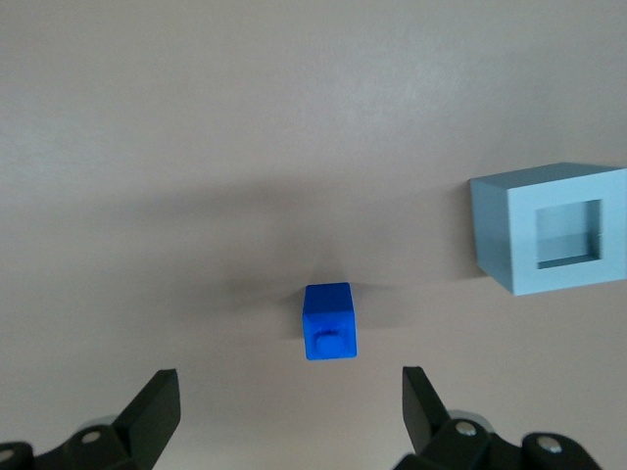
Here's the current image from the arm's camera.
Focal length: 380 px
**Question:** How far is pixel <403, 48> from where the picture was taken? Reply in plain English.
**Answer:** The camera is separated from pixel <403, 48> by 33.4 cm.

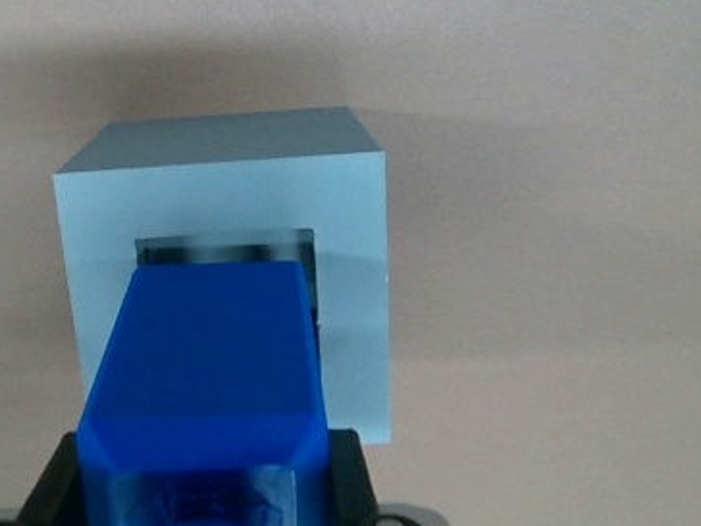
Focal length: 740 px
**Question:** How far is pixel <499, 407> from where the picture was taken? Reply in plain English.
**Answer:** The camera is separated from pixel <499, 407> by 32.9 cm.

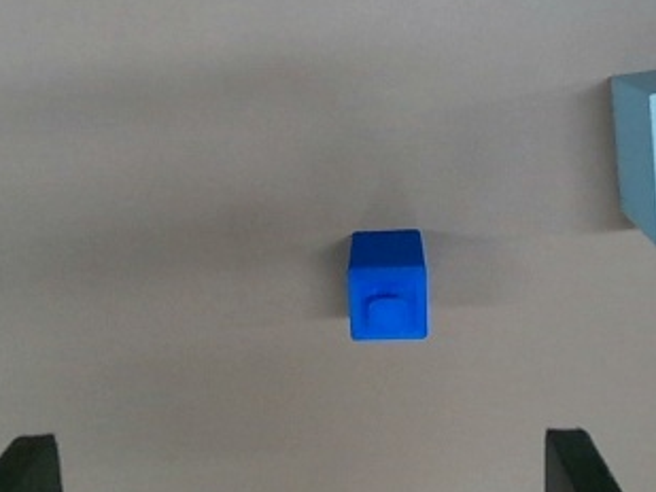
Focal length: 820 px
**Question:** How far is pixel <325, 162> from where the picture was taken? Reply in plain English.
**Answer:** The camera is separated from pixel <325, 162> by 53.4 cm.

